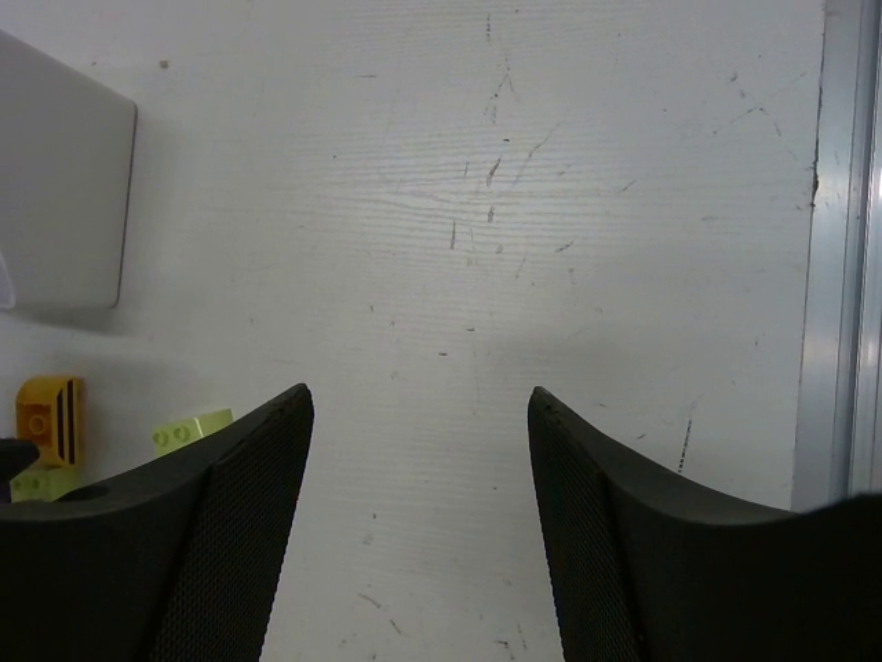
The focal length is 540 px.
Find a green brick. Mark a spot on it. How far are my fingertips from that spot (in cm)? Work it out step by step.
Where the fingertips would meet: at (418, 399), depth ≈ 14.9 cm
Green brick: at (170, 437), depth ≈ 34.1 cm
Ahead = object depth − fingertip depth = 34.1 − 14.9 = 19.2 cm
Right of the fingertips ≈ -16.6 cm
Down from the fingertips ≈ 4.6 cm
Straight-line distance = √(ahead² + right² + down²) = √(19.2² + (-16.6)² + 4.6²) = 25.8 cm
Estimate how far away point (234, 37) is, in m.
0.342
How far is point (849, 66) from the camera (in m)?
0.268
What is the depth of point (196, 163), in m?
0.351
